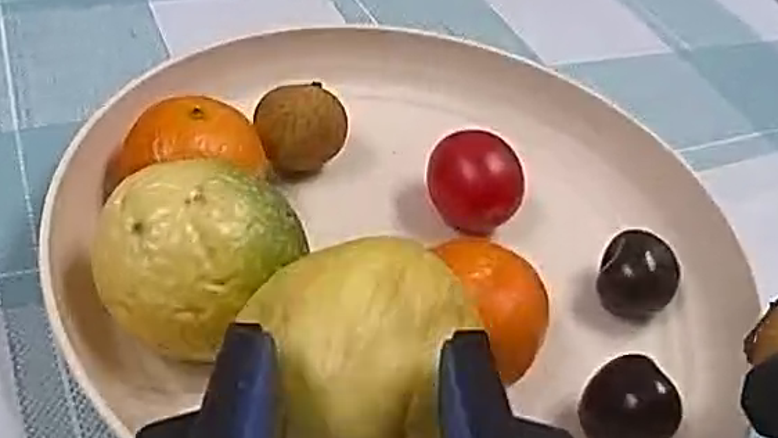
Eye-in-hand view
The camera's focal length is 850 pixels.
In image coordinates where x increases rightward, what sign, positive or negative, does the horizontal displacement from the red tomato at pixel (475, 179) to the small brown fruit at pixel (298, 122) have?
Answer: Negative.
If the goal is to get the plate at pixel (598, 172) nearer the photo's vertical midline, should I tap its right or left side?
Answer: Right.
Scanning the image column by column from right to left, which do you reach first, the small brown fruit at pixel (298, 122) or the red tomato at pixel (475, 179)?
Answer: The red tomato.
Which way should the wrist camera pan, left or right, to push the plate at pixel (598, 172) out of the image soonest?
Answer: Left.
